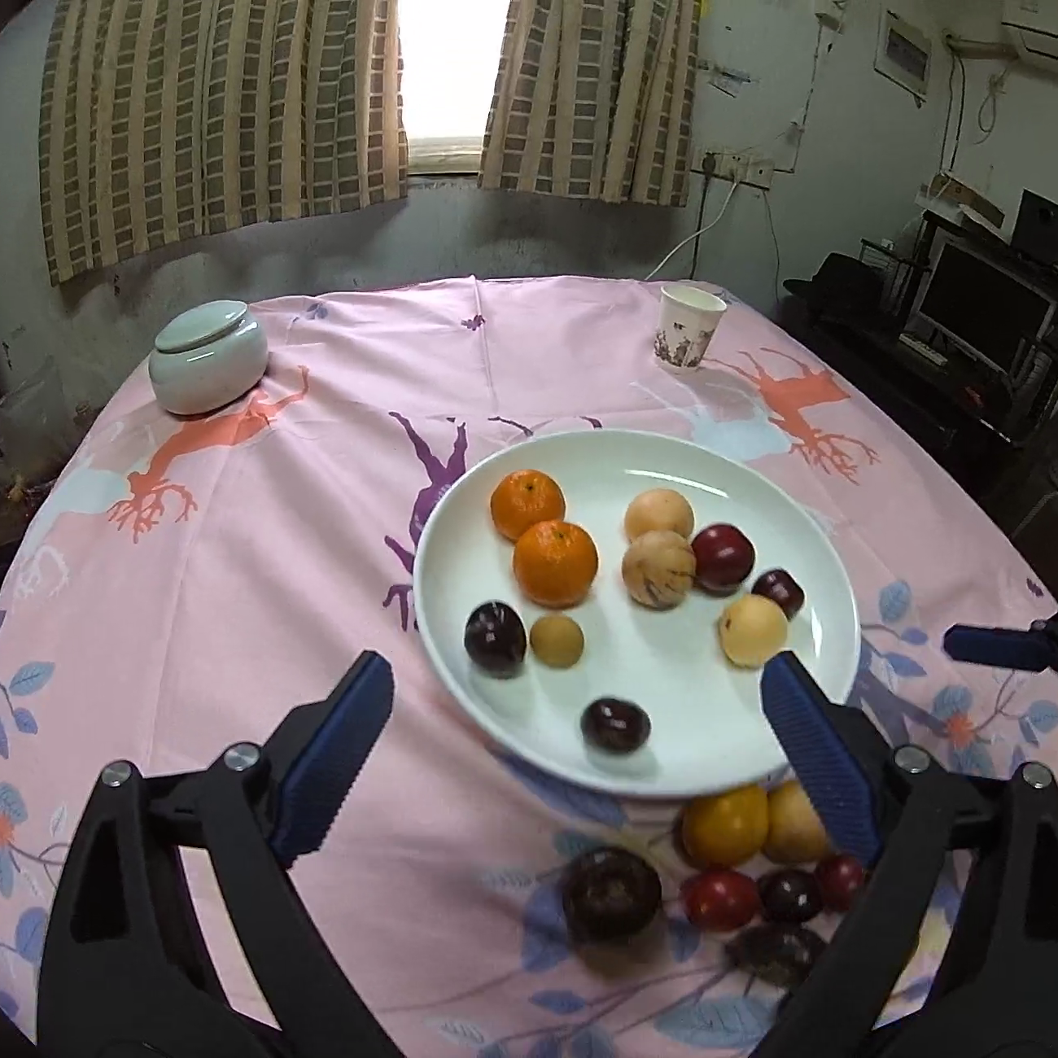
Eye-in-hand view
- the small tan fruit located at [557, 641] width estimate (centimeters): 3
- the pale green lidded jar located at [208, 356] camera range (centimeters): 36
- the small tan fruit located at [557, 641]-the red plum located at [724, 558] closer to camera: small tan fruit
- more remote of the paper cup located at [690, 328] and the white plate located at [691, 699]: paper cup
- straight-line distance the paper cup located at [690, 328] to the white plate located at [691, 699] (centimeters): 38
